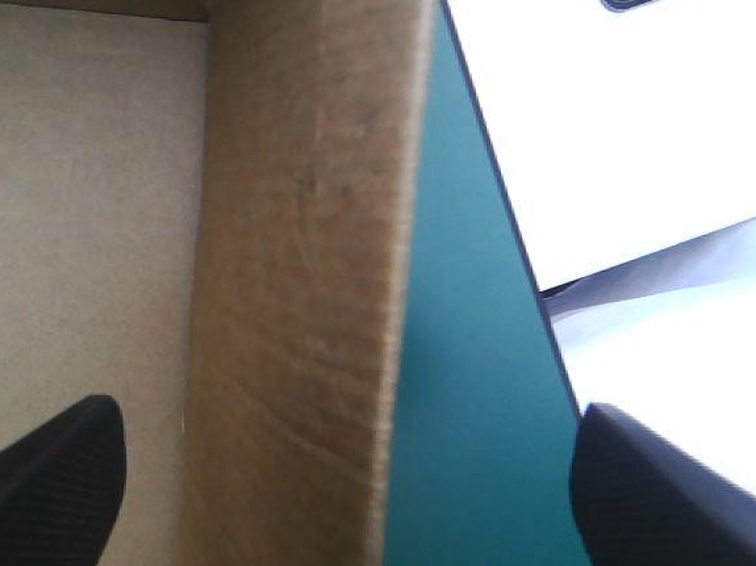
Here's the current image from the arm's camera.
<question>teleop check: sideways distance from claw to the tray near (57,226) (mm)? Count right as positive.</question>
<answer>-87</answer>
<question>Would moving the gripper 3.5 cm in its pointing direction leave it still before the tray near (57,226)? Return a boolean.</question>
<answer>True</answer>
